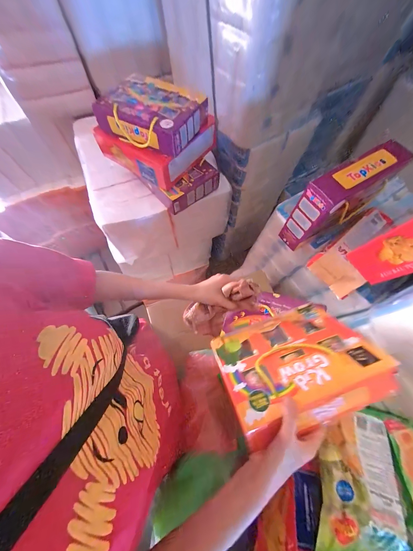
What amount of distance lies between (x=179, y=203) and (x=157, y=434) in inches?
22.01

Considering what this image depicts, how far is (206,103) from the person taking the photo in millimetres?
561

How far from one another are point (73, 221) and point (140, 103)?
3.261ft

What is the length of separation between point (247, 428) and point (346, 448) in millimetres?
176

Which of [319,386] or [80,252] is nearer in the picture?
[319,386]

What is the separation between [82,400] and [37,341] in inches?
2.80

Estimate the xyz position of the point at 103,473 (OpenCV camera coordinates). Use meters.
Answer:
(-0.097, 0.188, 0.194)

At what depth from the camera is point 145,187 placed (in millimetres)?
714

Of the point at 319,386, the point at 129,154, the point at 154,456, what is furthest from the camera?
the point at 129,154

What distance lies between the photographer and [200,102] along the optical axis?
0.545 meters

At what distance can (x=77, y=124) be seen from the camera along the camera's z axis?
2.547 ft

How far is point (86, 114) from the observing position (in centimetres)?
83.2

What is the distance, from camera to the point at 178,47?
62.8cm

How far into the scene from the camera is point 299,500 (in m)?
0.315

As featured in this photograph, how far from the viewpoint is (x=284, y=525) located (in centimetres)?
30.8

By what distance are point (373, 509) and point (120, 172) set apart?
3.165 feet

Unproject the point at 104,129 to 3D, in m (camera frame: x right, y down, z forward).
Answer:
(-0.282, -0.404, 0.565)

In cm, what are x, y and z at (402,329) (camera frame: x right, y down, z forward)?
(33.2, 9.1, 34.6)

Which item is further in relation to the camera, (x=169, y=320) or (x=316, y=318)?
(x=169, y=320)

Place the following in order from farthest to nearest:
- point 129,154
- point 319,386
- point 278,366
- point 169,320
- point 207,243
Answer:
point 207,243, point 169,320, point 129,154, point 278,366, point 319,386

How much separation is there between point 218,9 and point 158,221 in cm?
51.2

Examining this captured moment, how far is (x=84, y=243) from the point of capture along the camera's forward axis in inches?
55.65

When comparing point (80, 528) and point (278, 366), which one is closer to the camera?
point (80, 528)
